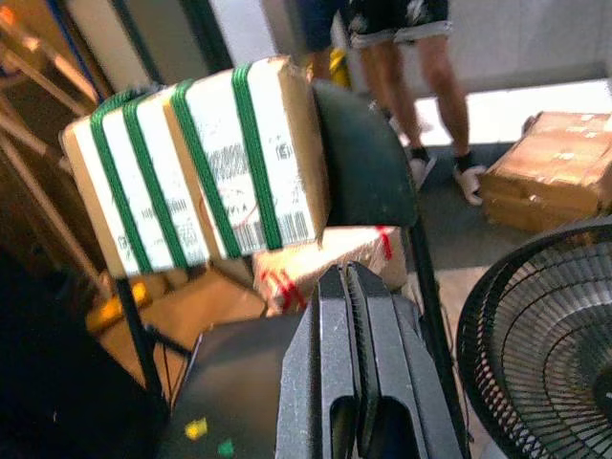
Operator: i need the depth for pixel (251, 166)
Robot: 36.3cm.
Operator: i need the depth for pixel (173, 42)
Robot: 87.0cm.
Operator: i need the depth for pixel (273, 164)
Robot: 35.8cm.
